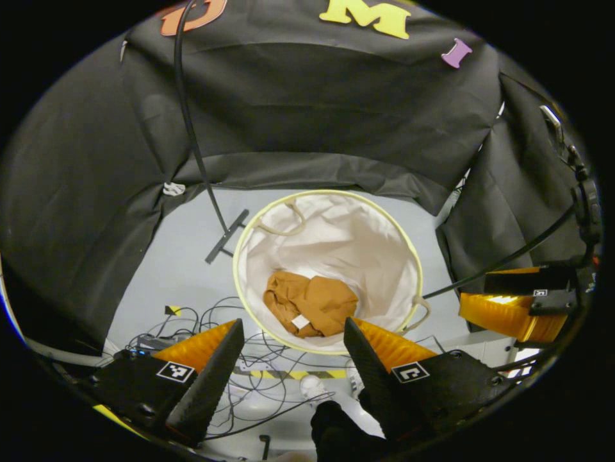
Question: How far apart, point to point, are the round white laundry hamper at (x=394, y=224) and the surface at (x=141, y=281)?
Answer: 104.0 centimetres.

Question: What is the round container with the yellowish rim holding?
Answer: a brown piece of fabric

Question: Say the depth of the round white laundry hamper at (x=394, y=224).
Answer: 41.9 centimetres.

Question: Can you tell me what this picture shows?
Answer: A fisheye view shows gripper fingers in front of a round white basket with brown cloth inside, surrounded by black curtains and with tangled cables nearby.

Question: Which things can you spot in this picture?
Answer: basket, brown cloth, black curtains, cables, colorful letters, gripper fingers

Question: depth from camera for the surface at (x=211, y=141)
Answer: 76.8 centimetres.

